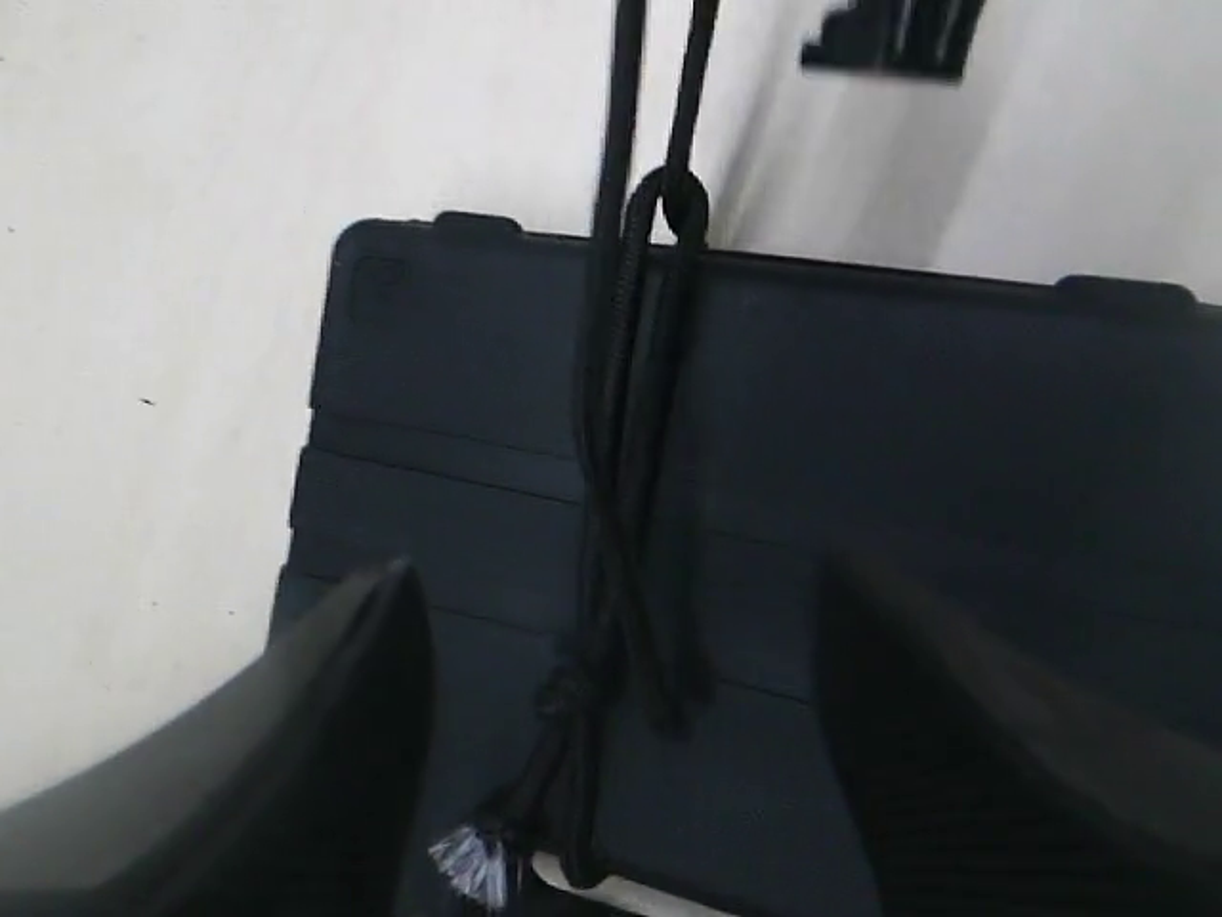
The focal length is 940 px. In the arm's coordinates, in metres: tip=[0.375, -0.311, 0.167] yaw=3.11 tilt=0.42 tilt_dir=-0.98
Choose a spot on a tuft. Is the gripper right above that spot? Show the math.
Tuft: pixel (472, 860)
Spot straight below the gripper: (736, 531)
Gap right in the picture ≈ -0.068 m
Gap up in the picture ≈ -0.089 m
Picture right, in the arm's axes = (cos(yaw), sin(yaw)) = (cos(3.11), sin(3.11)) = (-1.000, 0.032)
Picture up, in the arm's axes = (-sin(yaw), cos(yaw)) = (-0.032, -1.000)
Move = gap right · picture right + gap up · picture up = -0.068 · (-1.000, 0.032) + (-0.089) · (-0.032, -1.000) = (0.071, 0.087) m
Goal = tip + move = (0.375, -0.311) + (0.071, 0.087) = (0.446, -0.224) m
Distance to move = √(0.071² + 0.087²) = 0.112 m
Lined up (within 0.02 m)? 0.112 ≥ 0.02, so no
